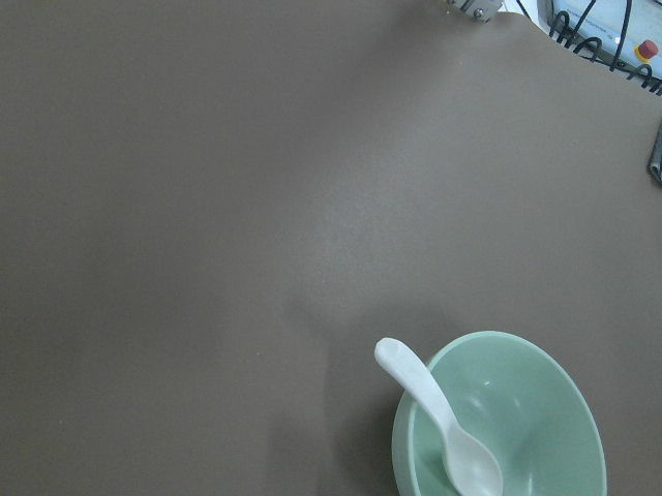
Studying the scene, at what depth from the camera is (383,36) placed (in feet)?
1.426

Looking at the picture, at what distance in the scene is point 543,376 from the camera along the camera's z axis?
11.91 inches

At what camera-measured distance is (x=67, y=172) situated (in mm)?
282

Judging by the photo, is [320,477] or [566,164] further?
[566,164]

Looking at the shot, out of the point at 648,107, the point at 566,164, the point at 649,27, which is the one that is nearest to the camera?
the point at 566,164

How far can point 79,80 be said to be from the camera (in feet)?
1.004

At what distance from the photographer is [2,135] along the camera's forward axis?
0.902ft

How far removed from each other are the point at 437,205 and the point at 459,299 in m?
0.078

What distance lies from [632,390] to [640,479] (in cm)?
6.8

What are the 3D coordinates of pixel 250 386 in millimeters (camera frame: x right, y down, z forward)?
(-46, 78, 277)

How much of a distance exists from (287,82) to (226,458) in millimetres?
268

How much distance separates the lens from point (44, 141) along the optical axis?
11.15 inches

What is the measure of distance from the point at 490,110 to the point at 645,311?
0.233 meters

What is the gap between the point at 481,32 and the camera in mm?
497

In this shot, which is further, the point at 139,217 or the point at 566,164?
the point at 566,164

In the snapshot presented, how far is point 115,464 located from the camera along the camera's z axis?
23.8 centimetres

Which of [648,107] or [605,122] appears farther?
[648,107]

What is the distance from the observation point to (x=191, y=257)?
0.292 m

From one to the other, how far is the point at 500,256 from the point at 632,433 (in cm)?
17.2

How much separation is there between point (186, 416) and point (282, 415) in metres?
0.054

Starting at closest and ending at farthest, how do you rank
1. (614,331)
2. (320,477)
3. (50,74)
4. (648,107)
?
(320,477) < (50,74) < (614,331) < (648,107)

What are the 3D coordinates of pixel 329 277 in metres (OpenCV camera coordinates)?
(-0.001, 0.018, 0.323)

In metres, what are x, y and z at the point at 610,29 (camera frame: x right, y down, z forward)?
(0.406, -0.322, 0.695)
